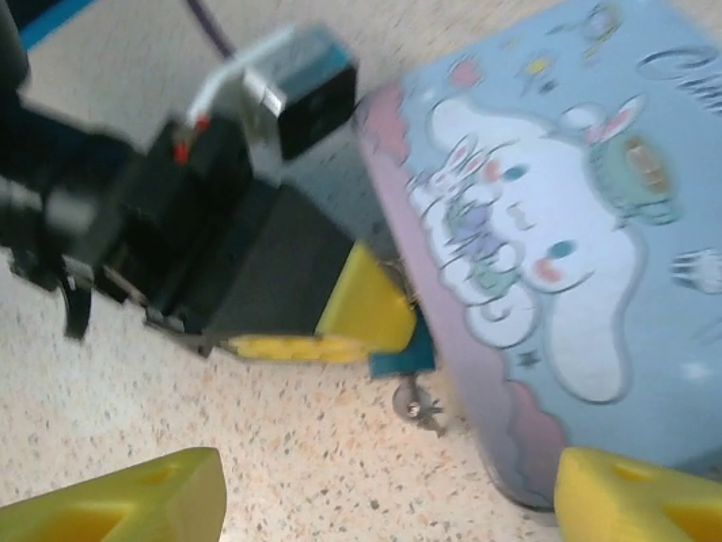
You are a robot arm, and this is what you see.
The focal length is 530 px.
- the surface at (314, 2) camera distance (cm): 41.4
- camera-to-surface at (558, 412) distance (cm): 13.9
- estimated depth of the surface at (396, 537) (cm): 20.5
- the surface at (653, 281) camera range (cm): 14.7
- est. distance the surface at (569, 139) to the surface at (314, 2) (cm): 30.5
- d_depth(the surface at (215, 363), the surface at (569, 139)) (cm): 9.6
